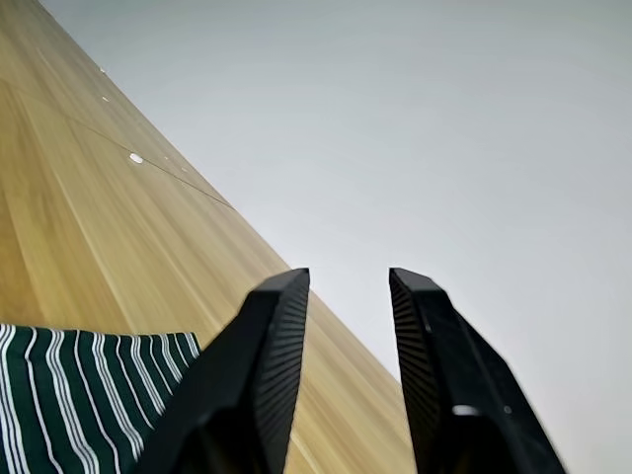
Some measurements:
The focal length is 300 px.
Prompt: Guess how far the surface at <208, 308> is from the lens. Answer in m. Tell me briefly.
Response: Estimated at 0.412 meters.

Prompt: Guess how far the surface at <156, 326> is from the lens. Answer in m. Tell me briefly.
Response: Estimated at 0.320 meters.

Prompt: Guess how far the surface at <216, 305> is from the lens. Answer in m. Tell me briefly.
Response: Estimated at 0.427 meters.

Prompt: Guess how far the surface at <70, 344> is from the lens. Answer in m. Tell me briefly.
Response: Estimated at 0.234 meters.

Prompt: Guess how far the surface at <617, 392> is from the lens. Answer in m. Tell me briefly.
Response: Estimated at 0.488 meters.

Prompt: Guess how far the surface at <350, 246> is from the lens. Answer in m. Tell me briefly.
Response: Estimated at 0.680 meters.

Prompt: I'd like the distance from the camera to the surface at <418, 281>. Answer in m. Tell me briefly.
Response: 0.078 meters or so.

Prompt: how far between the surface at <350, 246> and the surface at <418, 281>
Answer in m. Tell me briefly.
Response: It's about 0.604 meters.

